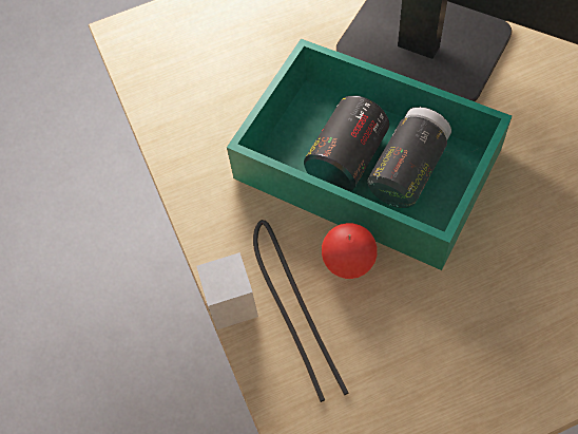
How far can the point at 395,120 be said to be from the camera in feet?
3.451

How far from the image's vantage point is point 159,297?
71.71 inches

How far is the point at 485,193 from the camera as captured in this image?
991 mm

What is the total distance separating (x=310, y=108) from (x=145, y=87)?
248 millimetres

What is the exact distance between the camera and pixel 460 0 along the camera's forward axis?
1.014 m

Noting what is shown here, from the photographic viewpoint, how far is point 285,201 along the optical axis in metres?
1.001

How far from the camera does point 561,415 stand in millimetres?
848

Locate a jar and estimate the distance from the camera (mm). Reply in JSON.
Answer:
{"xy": [409, 157], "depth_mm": 938}

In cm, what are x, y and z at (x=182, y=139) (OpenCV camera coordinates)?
(-14.8, -10.8, 106.1)

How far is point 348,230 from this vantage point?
90.7cm

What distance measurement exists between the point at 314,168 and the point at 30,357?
109.1 centimetres

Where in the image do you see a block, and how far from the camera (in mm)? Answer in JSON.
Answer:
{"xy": [228, 290], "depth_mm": 862}

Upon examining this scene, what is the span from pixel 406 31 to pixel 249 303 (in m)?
0.459

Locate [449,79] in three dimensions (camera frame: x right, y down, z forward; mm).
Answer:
(226, -192, 1072)

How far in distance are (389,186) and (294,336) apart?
215 mm

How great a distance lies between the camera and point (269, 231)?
97.5 centimetres
